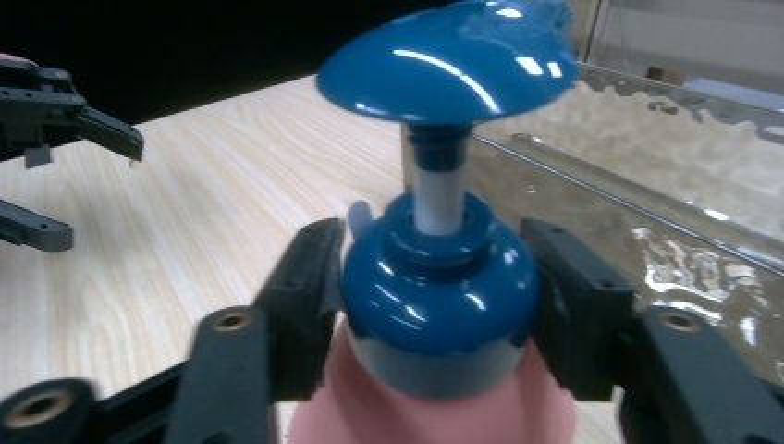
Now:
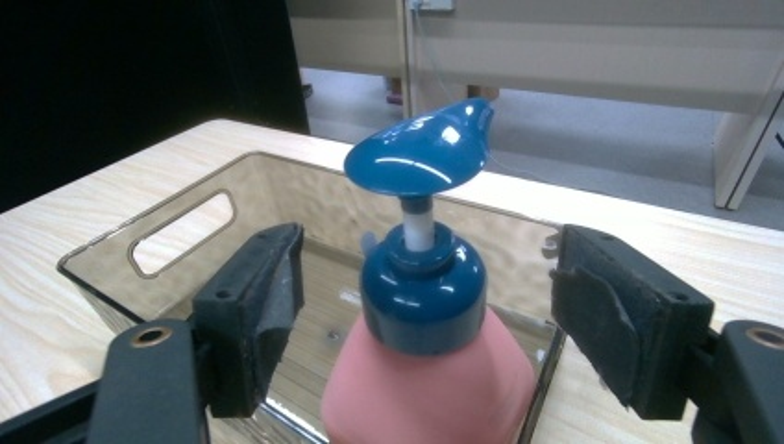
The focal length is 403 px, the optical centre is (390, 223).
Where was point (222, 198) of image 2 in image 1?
hidden
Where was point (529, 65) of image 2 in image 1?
[748, 56]
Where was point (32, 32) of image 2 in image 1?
out of view
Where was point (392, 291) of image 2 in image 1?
moved
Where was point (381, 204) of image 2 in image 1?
[674, 119]
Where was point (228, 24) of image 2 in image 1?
out of view
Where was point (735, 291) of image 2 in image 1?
out of view
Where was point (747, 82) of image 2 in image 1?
out of view
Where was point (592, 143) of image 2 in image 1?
out of view
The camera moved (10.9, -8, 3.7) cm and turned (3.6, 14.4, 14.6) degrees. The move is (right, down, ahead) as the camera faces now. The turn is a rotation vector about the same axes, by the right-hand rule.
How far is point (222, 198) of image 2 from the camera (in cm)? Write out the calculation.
Same point in image 1: hidden, so can't triangulate
Depth ~ 41.3 cm
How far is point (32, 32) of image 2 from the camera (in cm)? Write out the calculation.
Same point in image 1: out of view, so can't triangulate
Depth ~ 78.7 cm
